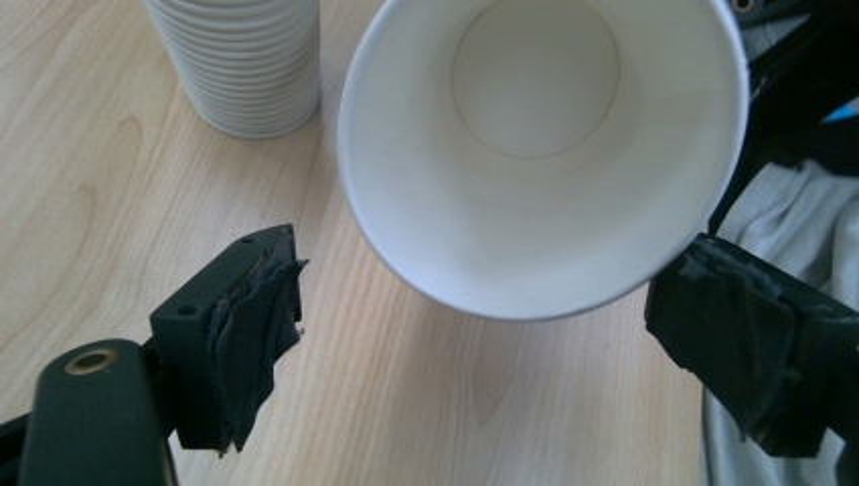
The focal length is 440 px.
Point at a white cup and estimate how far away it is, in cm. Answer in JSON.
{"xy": [543, 114], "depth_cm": 12.6}
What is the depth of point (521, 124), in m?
0.128
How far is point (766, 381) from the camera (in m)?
0.071
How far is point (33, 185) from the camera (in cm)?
21.2
